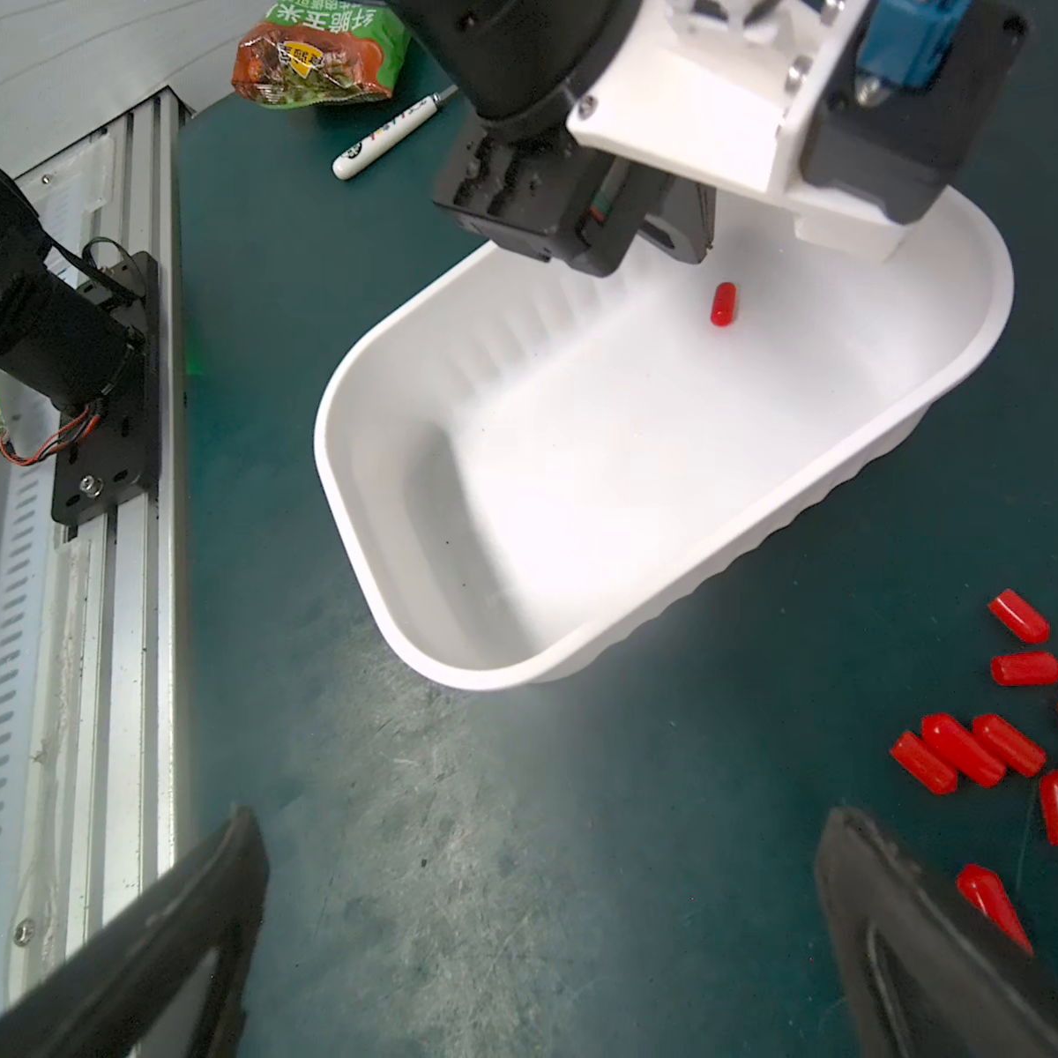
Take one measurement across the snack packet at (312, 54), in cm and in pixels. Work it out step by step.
Physical size ≈ 12.2 cm
Endpoints: (237, 54), (405, 54)
Apparent size = 405 - 237 = 168 px
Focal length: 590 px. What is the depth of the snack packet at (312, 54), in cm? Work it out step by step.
Depth = focal length × physical size / apparent size = 590 × 12.2 / 168 = 42.8 cm
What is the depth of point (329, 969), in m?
0.236
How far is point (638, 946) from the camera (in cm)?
21.1
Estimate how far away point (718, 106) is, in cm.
15.6
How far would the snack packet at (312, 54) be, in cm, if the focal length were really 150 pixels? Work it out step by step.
Depth = focal length × physical size / apparent size = 150 × 12.2 / 168 = 10.9 cm
